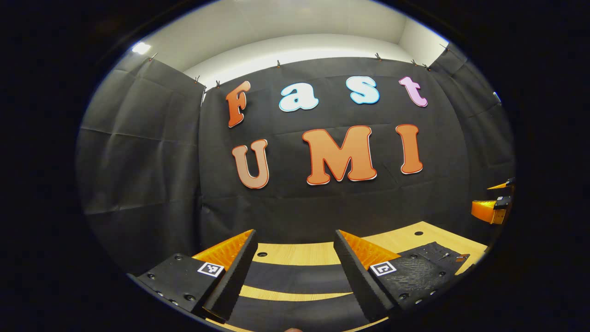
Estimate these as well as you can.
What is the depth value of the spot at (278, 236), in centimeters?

about 88.9 centimetres

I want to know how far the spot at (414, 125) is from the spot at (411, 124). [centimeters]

about 2.4 centimetres

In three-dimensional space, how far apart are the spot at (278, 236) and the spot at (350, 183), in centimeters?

about 60.0 centimetres

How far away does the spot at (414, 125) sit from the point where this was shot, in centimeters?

about 62.6 centimetres

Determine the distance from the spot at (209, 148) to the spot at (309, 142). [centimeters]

about 80.3 centimetres

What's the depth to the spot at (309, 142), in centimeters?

about 84.2 centimetres

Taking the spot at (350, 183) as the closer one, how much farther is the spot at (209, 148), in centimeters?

about 26.5 centimetres

